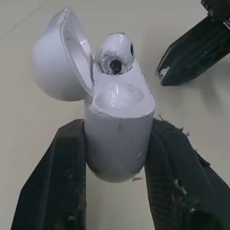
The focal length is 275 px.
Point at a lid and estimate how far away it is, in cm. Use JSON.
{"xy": [55, 58], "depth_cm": 7.2}
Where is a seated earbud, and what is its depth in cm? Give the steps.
Pixel: (113, 54)
Edge pixels: (96, 54), (134, 54)
Span in the image = 134 - 96 = 38 px
Actual span: about 1.2 cm
Depth = focal length * actual span / span in the image = 275 * 1.2 / 38 = 8.7 cm
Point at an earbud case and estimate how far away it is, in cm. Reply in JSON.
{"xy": [119, 145], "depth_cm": 7.8}
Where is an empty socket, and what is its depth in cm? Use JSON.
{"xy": [121, 101], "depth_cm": 7.7}
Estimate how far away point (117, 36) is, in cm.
8.7
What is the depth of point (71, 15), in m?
0.088
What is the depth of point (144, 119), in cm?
7.5
